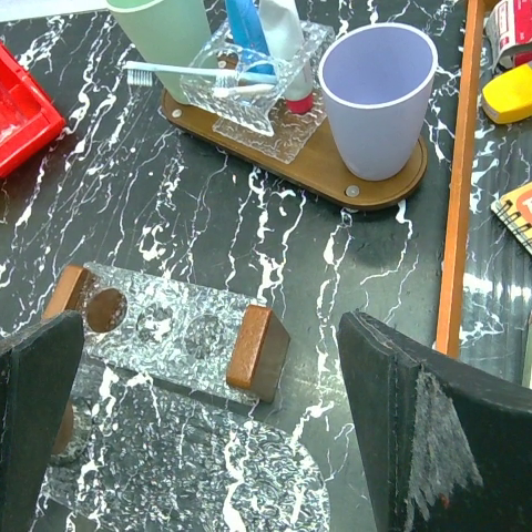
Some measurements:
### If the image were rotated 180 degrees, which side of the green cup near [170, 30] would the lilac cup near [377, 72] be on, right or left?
left

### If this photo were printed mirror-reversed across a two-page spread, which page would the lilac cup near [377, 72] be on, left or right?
left

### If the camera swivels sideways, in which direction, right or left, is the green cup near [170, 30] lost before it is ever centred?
right

